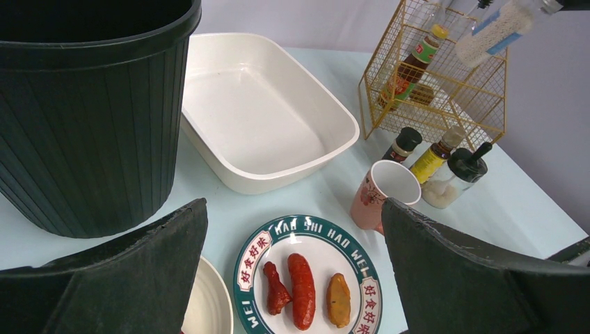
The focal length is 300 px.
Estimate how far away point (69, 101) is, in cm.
20.7
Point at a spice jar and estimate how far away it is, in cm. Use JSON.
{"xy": [463, 170], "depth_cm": 50.6}
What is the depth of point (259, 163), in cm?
51.8
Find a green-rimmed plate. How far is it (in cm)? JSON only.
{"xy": [304, 234], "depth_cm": 44.3}
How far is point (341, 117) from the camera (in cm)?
56.2
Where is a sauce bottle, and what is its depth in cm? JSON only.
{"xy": [402, 81], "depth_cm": 63.2}
